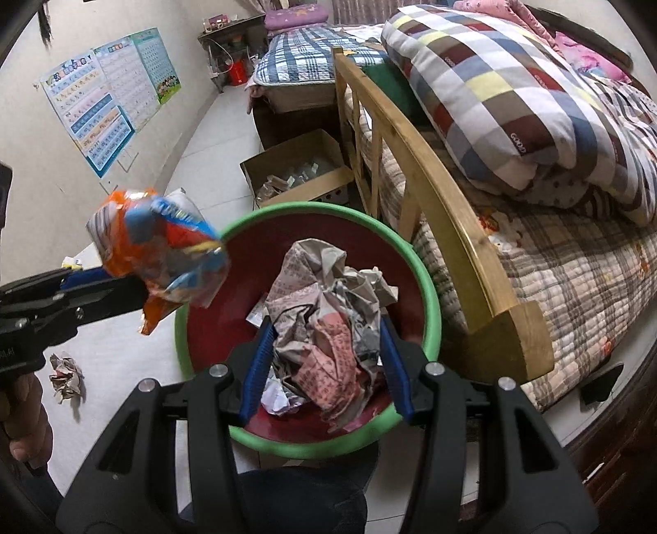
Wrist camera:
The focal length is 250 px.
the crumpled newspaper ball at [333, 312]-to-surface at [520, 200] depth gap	7.7in
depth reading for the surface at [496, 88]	8.8in
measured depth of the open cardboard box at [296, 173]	32.2in
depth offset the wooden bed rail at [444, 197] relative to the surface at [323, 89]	-18.3in
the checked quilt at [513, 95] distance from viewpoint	8.1in
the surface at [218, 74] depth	73.8in
